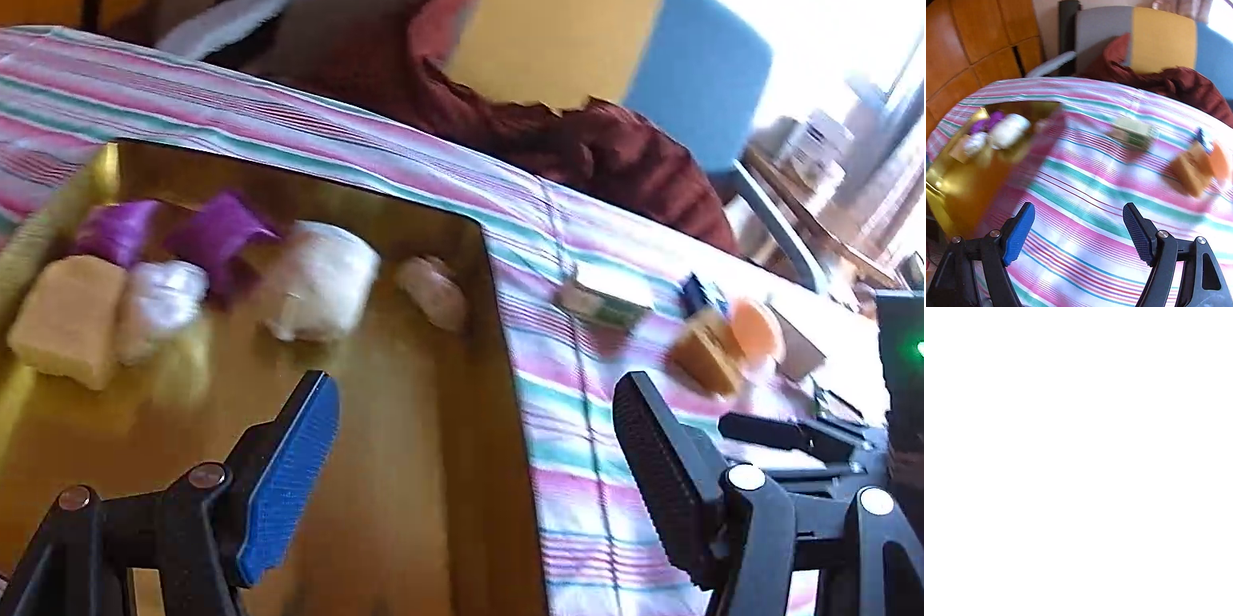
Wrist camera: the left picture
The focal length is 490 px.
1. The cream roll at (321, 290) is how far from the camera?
About 24.2 centimeters
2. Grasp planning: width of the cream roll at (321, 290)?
About 6.0 centimeters
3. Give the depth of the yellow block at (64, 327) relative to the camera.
About 17.0 centimeters
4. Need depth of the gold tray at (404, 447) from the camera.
About 24.2 centimeters
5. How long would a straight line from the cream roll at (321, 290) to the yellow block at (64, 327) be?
About 13.7 centimeters
